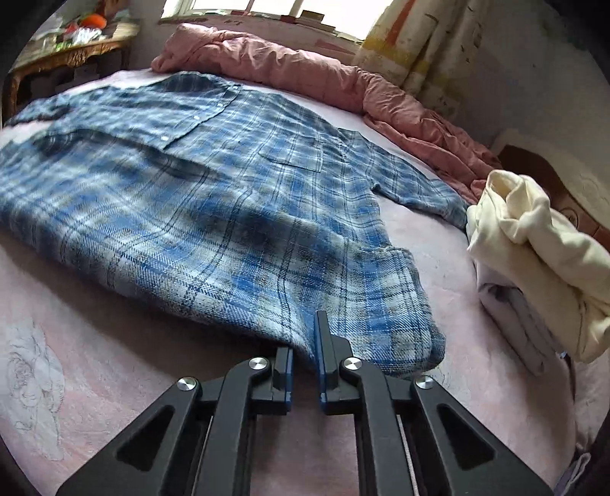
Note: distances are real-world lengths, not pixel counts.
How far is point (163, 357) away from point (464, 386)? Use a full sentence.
The segment joining point (163, 357) and point (464, 386) has a length of 8.4 in.
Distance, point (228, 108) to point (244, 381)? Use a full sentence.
The vector from point (228, 108) to point (244, 381) has a length of 18.3 in.
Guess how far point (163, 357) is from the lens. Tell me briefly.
Along the camera's viewing axis, point (163, 357) is 3.6 in out.
